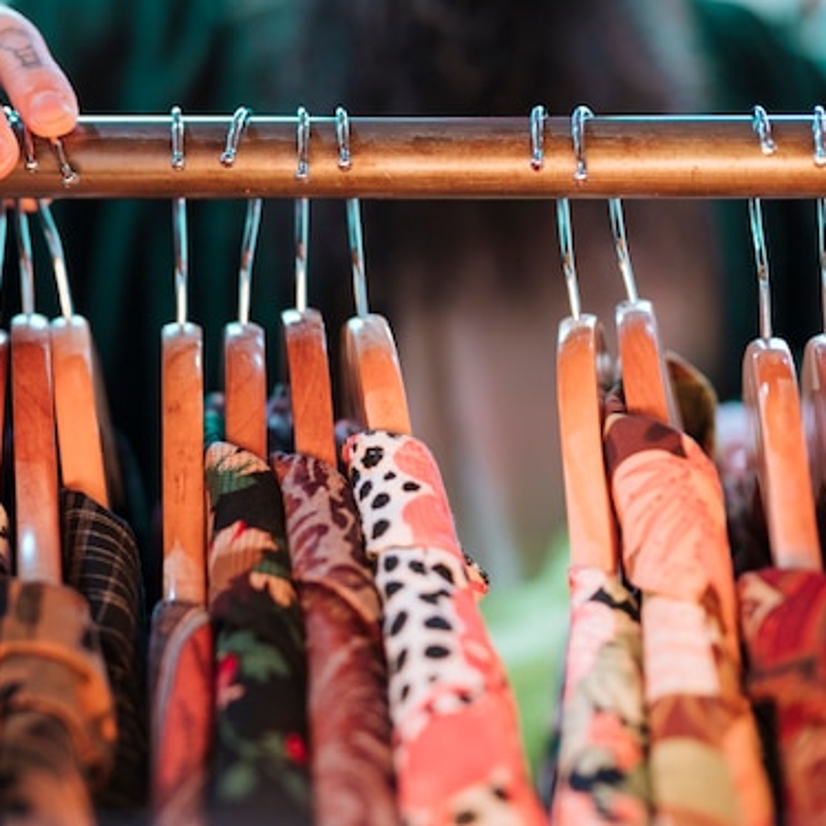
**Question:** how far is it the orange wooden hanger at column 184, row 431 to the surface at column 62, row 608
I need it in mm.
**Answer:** 101 millimeters

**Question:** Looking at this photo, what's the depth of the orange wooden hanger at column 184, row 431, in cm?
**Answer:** 75.4 centimeters

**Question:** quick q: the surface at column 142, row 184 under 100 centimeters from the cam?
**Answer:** yes

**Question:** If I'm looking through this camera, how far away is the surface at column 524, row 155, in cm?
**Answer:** 73.2 centimeters

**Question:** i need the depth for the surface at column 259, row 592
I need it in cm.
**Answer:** 69.6 centimeters

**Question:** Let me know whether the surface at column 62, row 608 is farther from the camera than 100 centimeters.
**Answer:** no

